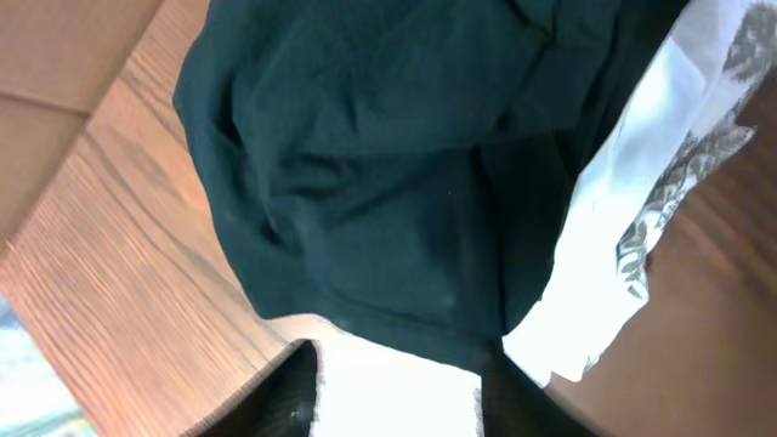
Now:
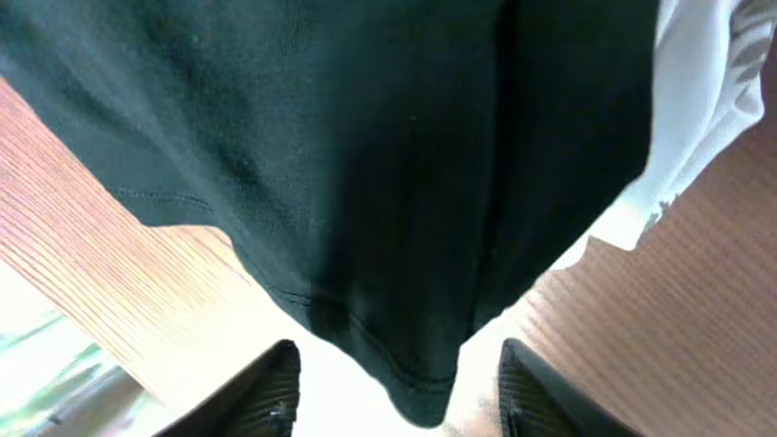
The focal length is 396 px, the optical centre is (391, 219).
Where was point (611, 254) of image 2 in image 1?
[574, 390]
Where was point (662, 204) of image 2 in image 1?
[596, 352]
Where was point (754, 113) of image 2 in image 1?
[642, 299]
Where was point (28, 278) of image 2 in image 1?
[67, 381]
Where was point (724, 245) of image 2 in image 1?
[651, 388]
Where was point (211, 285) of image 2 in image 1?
hidden
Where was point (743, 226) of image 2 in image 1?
[661, 374]
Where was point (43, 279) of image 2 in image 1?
[82, 383]
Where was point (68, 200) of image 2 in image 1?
[137, 313]
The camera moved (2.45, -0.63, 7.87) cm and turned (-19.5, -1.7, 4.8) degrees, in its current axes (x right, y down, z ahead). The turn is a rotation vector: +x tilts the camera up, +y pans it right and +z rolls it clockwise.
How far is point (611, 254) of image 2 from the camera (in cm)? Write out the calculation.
In image 1: (574, 390)
Lens distortion: small
Corrected for the turn = (574, 390) rotated by (19.5, 1.7, -4.8) degrees = (582, 232)
Parallax in x = 582 - 611 = -29 px
Pixels from centre = 582 - 391 = 191 px
Depth = (focal length * move right - pixels from centre * move ahead) / parallax = (396 * 2.45 - 191 * 7.87) / (-29) = (970.2 - 1503.17) / (-29) = -532.97 / (-29) = 18.4 cm
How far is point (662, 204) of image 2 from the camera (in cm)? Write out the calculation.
In image 1: (596, 352)
Lens distortion: small
Corrected for the turn = (596, 352) rotated by (19.5, 1.7, -4.8) degrees = (606, 196)
Parallax in x = 606 - 662 = -56 px
Pixels from centre = 606 - 391 = 215 px
Depth = (focal length * move right - pixels from centre * move ahead) / parallax = (396 * 2.45 - 215 * 7.87) / (-56) = (970.2 - 1692.05) / (-56) = -721.85 / (-56) = 12.9 cm
